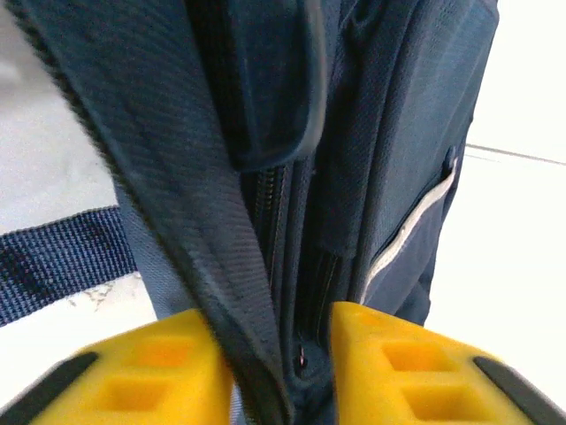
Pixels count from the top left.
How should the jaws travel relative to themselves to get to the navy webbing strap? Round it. Left by 7 cm; up by 1 cm; forward by 2 cm.
